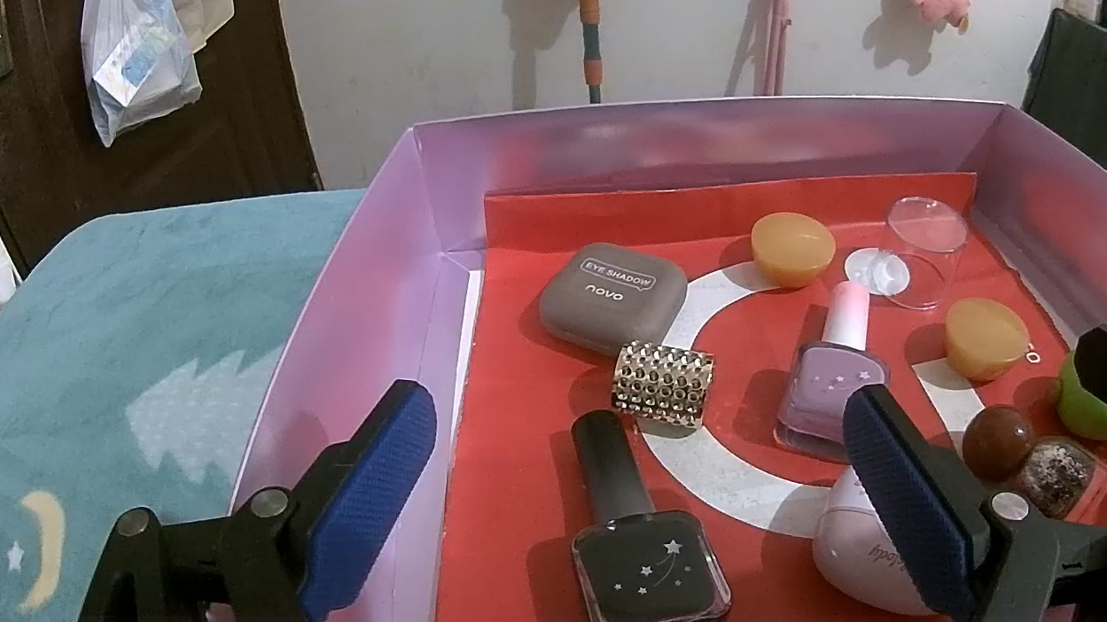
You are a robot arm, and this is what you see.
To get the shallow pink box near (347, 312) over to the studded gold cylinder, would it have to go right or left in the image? right
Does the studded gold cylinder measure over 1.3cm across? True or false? true
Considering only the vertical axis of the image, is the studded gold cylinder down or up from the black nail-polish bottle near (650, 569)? up
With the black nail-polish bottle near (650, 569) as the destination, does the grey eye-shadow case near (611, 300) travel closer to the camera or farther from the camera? closer
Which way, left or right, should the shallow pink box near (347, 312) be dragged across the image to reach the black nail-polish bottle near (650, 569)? right
